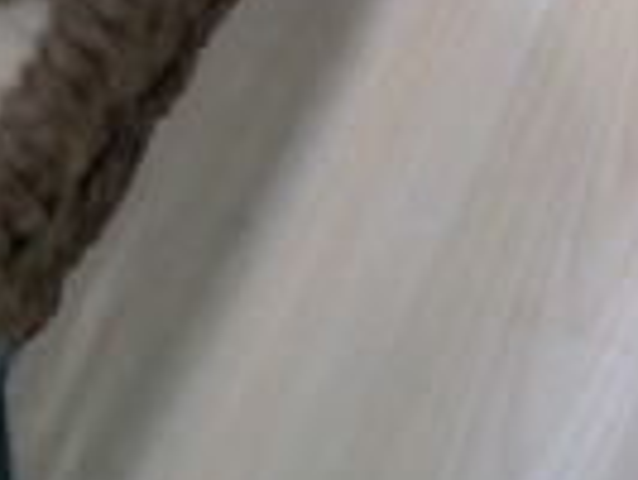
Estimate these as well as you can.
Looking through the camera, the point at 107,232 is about 218 mm away.
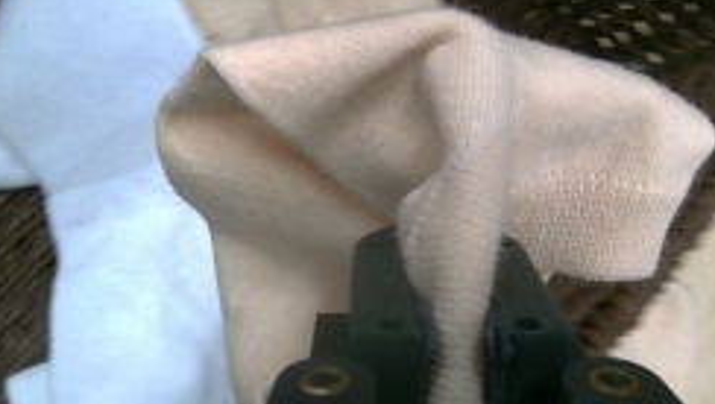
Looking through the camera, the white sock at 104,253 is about 207 mm away.
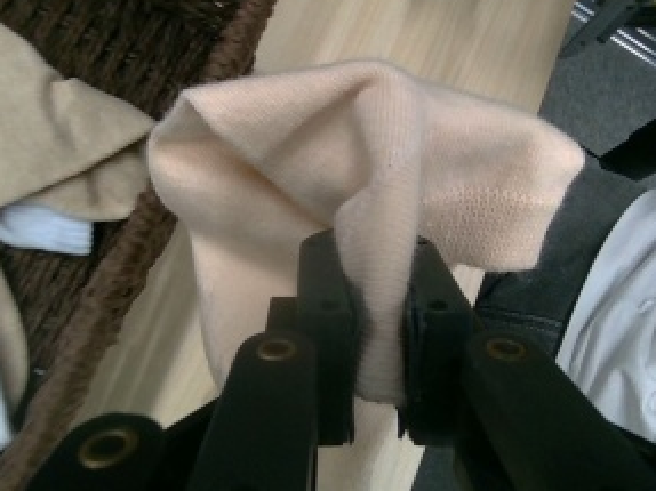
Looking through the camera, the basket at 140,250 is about 137 mm away.
